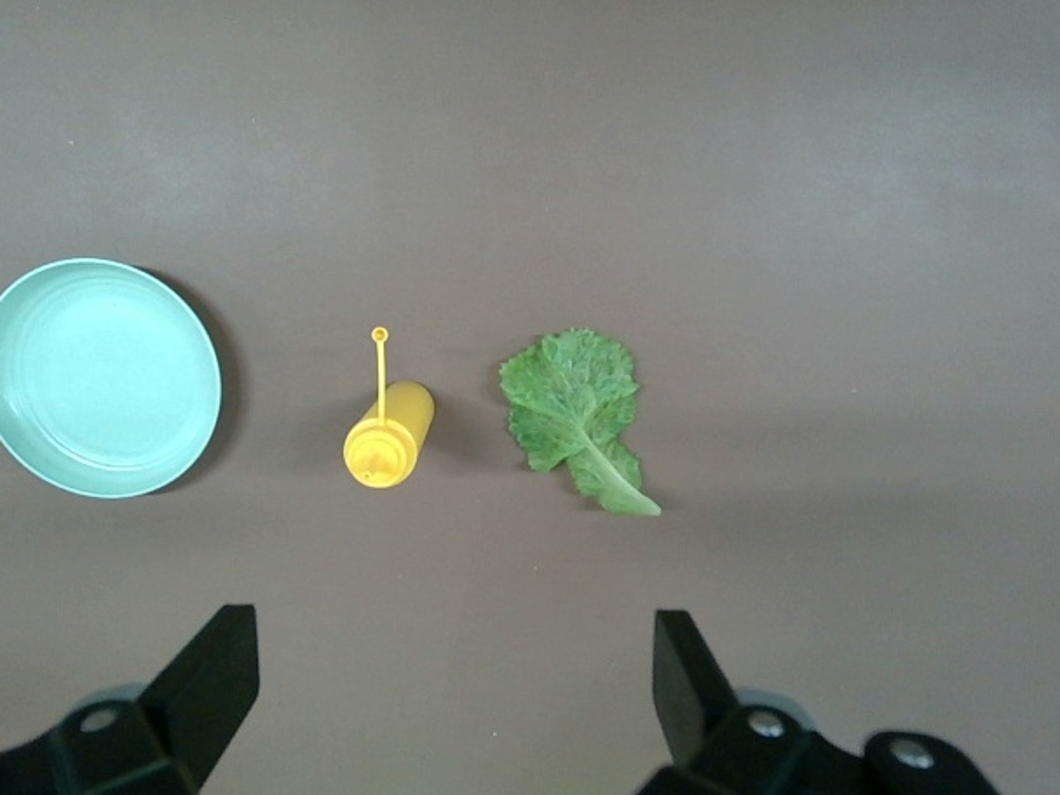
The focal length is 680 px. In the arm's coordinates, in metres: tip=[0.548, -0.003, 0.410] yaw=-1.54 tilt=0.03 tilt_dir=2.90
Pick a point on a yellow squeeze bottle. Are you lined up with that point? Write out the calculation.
Yellow squeeze bottle: pixel (384, 445)
Where the gripper would land: (492, 382)
Gap right in the picture: about -0.065 m
Gap up in the picture: about -0.017 m
Picture right, in the arm's axes = (cos(yaw), sin(yaw)) = (cos(-1.54), sin(-1.54)) = (0.031, -1.000)
Picture up, in the arm's axes = (-sin(yaw), cos(yaw)) = (1.000, 0.031)
Move = gap right * picture right + gap up * picture up = -0.065 * (0.031, -1.000) + (-0.017) * (1.000, 0.031) = (-0.019, 0.064) m
Goal = tip + move = (0.548, -0.003) + (-0.019, 0.064) = (0.529, 0.061) m
Distance to move = sqrt((-0.019)^2 + 0.064^2) = 0.067 m
Lined up (within 0.02 m)? 0.067 >= 0.02, so no
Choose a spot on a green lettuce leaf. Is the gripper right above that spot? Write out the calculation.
Green lettuce leaf: pixel (569, 386)
Where the gripper would land: (492, 382)
Gap right in the picture: about 0.064 m
Gap up in the picture: about -0.002 m
Picture right, in the arm's axes = (cos(yaw), sin(yaw)) = (cos(-1.54), sin(-1.54)) = (0.031, -1.000)
Picture up, in the arm's axes = (-sin(yaw), cos(yaw)) = (1.000, 0.031)
Move = gap right * picture right + gap up * picture up = 0.064 * (0.031, -1.000) + (-0.002) * (1.000, 0.031) = (0.000, -0.064) m
Goal = tip + move = (0.548, -0.003) + (0.000, -0.064) = (0.548, -0.067) m
Distance to move = sqrt(0.000^2 + (-0.064)^2) = 0.064 m
Lined up (within 0.02 m)? 0.064 >= 0.02, so no
